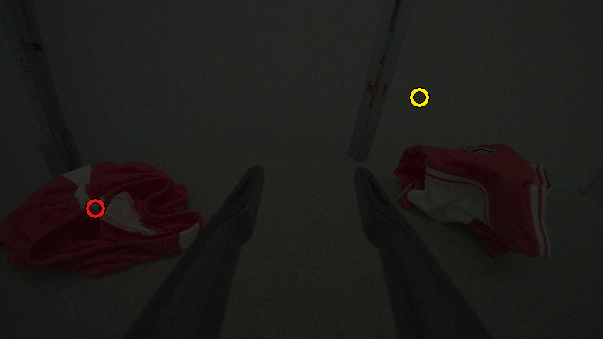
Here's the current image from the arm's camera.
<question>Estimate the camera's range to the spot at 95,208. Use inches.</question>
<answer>8.9</answer>
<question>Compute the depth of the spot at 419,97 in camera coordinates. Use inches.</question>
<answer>27.8</answer>
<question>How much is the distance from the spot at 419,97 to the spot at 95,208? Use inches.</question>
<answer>31.2</answer>
